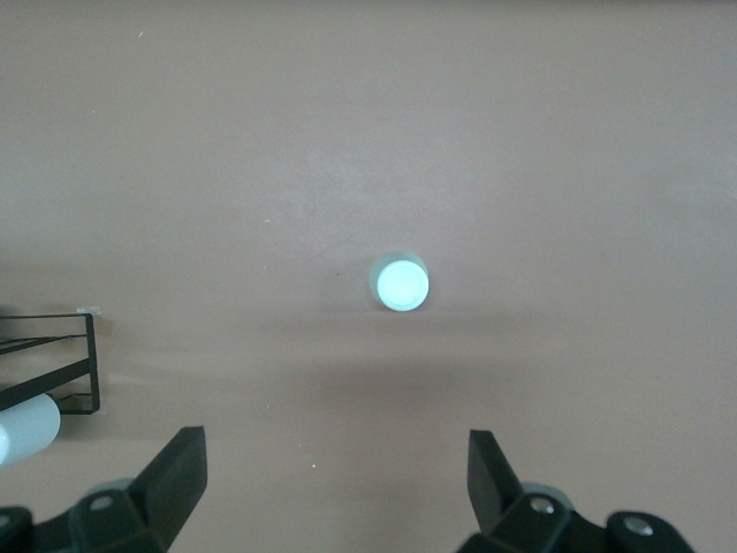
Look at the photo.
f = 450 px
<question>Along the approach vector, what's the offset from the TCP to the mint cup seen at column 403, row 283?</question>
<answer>approximately 32.3cm</answer>
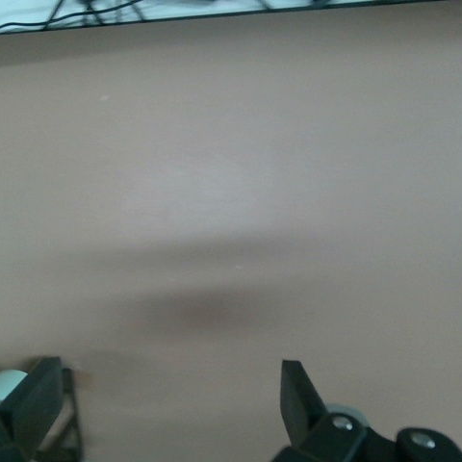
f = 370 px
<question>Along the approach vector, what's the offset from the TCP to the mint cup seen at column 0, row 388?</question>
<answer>approximately 21.1cm</answer>
